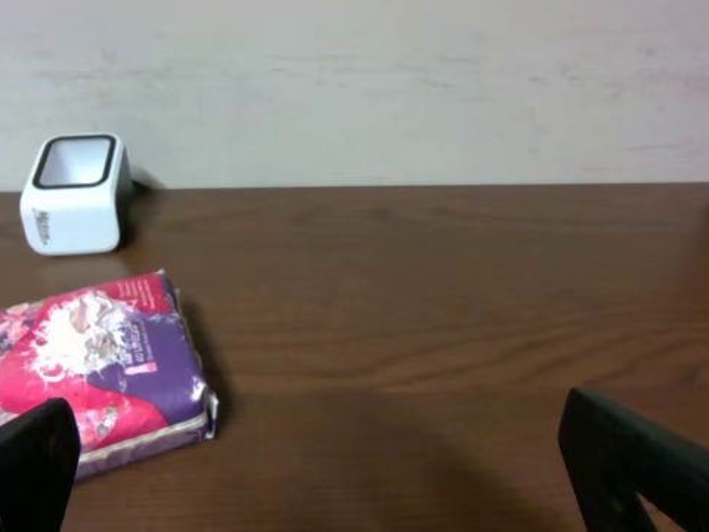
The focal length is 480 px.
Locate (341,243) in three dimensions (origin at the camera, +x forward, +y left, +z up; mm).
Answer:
(490, 14, 23)

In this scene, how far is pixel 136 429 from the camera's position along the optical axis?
0.24 metres

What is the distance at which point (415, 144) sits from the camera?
1.963 feet

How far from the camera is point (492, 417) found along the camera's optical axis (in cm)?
30.7

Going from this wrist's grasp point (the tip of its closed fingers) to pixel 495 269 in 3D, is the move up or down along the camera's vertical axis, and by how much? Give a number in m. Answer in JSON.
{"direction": "up", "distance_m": 0.031}

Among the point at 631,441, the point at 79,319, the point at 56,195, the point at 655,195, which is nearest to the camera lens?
the point at 631,441

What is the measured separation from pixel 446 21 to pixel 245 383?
0.44 m

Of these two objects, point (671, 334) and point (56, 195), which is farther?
point (56, 195)

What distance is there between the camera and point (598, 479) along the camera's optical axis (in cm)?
8.8

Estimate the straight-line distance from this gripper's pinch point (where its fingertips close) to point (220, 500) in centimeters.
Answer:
18.9

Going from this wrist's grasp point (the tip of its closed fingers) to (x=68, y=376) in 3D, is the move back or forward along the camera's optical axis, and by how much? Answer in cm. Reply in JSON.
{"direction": "forward", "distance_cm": 14.0}

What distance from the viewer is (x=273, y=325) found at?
374mm

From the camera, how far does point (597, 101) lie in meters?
0.59

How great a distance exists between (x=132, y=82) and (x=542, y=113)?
1.590ft

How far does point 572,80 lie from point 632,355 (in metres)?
0.36

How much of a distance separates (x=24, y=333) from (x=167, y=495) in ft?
0.42

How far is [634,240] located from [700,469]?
0.51 m

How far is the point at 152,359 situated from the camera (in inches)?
10.12

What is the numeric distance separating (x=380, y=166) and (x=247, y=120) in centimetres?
17.3

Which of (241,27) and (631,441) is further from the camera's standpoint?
(241,27)

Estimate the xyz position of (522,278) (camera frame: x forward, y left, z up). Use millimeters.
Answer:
(445, -149, -11)

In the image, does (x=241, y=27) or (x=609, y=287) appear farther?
(x=241, y=27)

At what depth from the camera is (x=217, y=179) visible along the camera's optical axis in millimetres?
595

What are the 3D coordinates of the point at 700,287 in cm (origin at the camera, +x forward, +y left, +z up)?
(44.5, -30.1, -1.9)

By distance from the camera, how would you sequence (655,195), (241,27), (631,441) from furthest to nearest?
(655,195), (241,27), (631,441)

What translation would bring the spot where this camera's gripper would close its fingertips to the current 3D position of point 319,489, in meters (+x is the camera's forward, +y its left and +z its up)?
(0.163, 0.010, -0.086)

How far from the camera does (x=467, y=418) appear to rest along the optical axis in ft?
1.00
